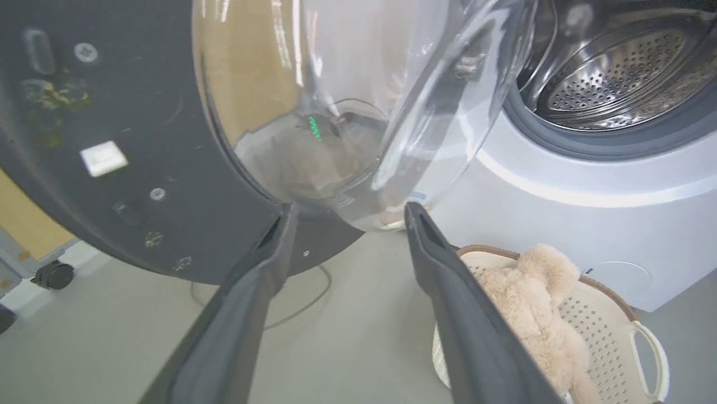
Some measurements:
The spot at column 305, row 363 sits 50 centimeters from the camera.
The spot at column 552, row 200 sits 49 centimeters from the camera.
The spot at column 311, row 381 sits 47 centimeters from the camera.
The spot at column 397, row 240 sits 71 centimeters from the camera.
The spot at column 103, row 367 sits 49 centimeters from the camera.
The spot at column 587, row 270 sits 54 centimeters from the camera.
